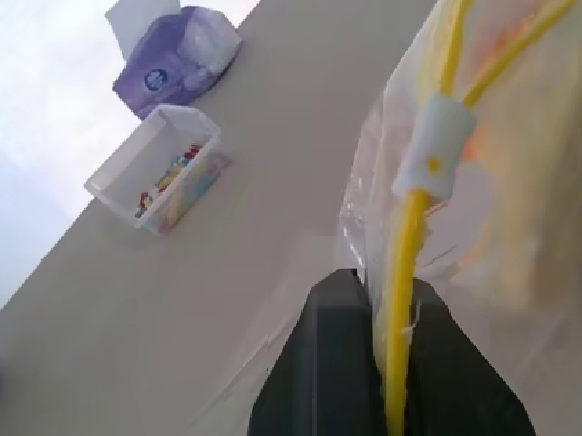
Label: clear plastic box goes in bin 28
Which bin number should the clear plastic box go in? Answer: Bin 28
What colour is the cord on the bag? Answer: The cord is yellow.
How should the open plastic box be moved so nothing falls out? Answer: Keep it level and lift gently.
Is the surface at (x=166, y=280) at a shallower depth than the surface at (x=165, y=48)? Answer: Yes.
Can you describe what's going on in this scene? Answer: A dark gripper is close to a clear plastic bag with a yellow drawstring running through a white piece. Behind it, a clear plastic box with small colourful items and a purple soft pack sit on a grey surface.
